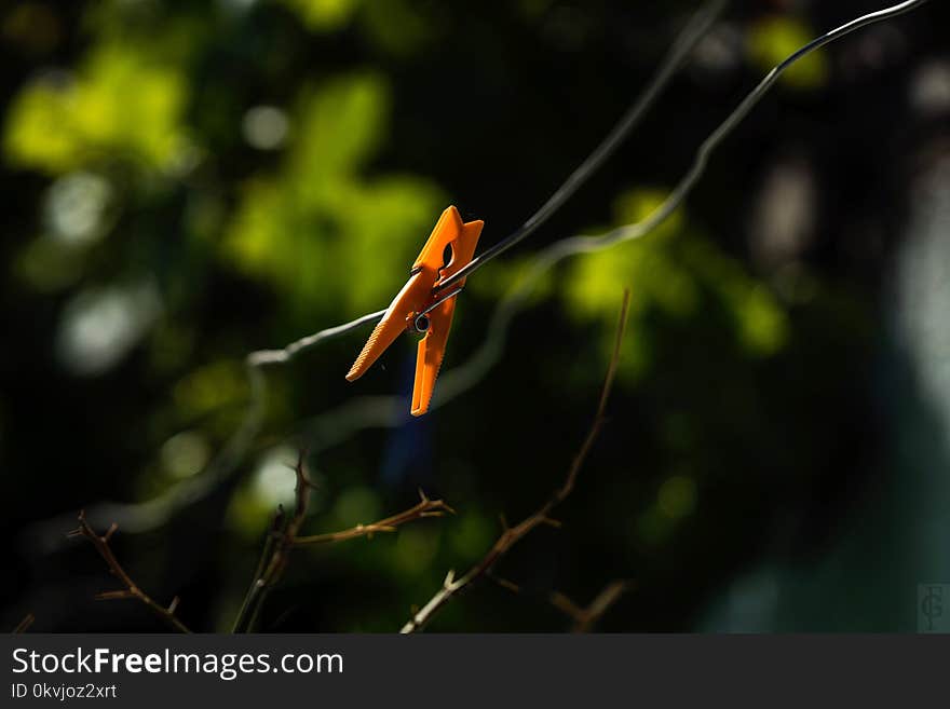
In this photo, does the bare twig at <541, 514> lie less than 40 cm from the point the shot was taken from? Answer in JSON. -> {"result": false}
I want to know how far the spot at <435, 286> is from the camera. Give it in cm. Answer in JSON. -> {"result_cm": 57.3}
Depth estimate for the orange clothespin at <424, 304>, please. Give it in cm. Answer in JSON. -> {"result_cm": 57.0}
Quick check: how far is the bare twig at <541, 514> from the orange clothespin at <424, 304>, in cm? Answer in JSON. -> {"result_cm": 10.3}
